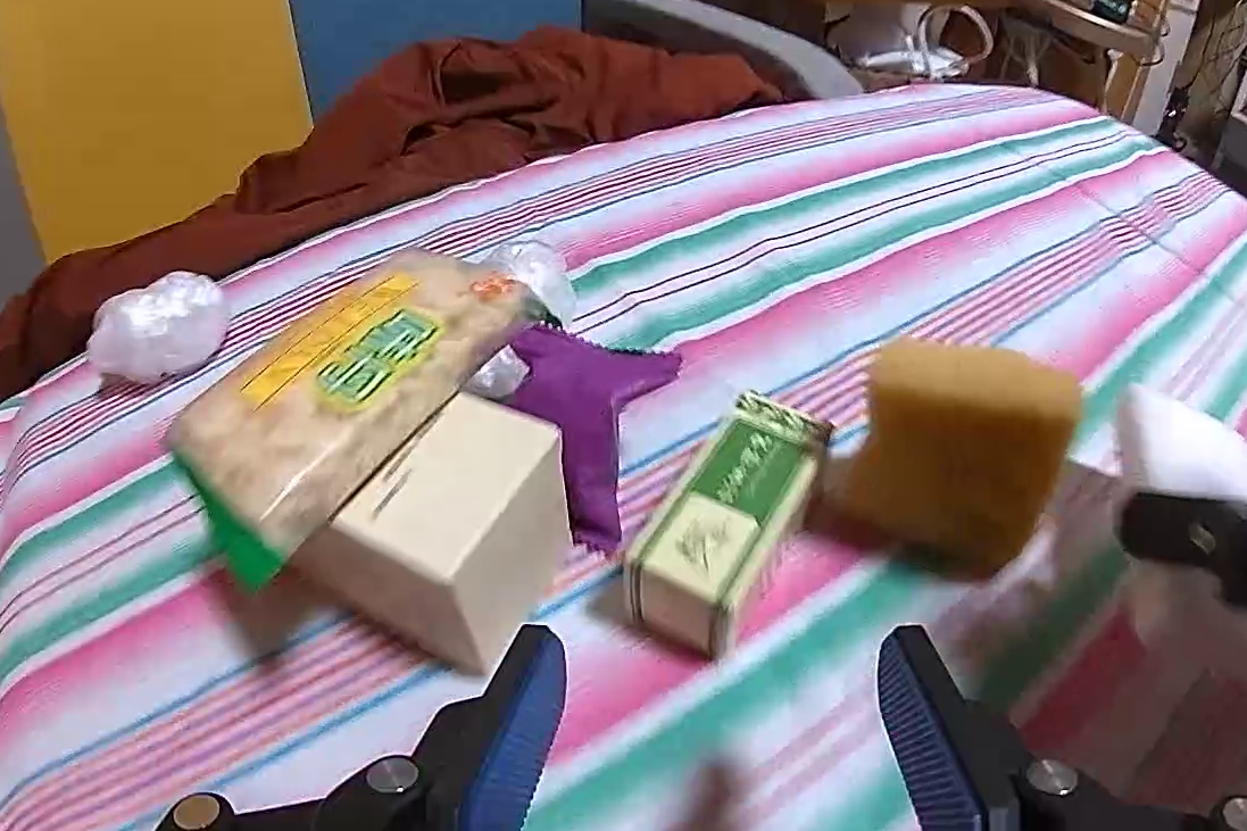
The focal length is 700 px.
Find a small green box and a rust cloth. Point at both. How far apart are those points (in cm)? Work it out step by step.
Small green box: pixel (713, 538), depth: about 17.6 cm
Rust cloth: pixel (454, 111), depth: about 45.9 cm
Gap in the image plane: about 34.5 cm
Depth gap = 45.9 - 17.6 = 28.3 cm
Total distance = sqrt(gap in the image plane^2 + depth gap^2) = sqrt(34.5^2 + 28.3^2) = 44.6 cm
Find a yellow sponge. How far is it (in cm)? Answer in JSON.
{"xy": [959, 465], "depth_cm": 18.0}
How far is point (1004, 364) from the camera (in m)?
0.170
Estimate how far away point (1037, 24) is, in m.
1.343
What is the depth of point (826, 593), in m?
0.201
